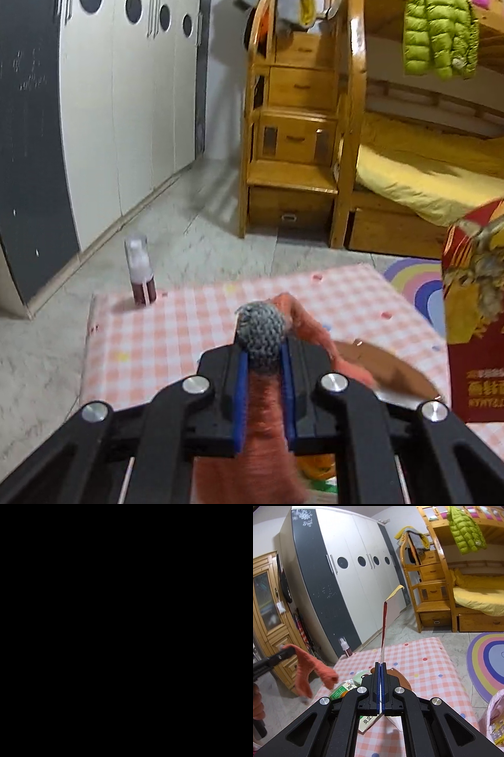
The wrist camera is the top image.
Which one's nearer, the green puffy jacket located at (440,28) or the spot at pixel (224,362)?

The spot at pixel (224,362) is closer to the camera.

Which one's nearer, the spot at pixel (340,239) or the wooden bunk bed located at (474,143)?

The spot at pixel (340,239) is closer to the camera.

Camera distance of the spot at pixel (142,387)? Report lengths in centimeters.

Roughly 31.1 cm from the viewpoint.

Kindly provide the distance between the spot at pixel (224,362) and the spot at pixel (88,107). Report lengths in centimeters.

Somewhere around 132.6 cm.

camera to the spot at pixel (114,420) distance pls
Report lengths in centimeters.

6.6 cm from the camera.

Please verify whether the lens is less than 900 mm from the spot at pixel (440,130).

No.

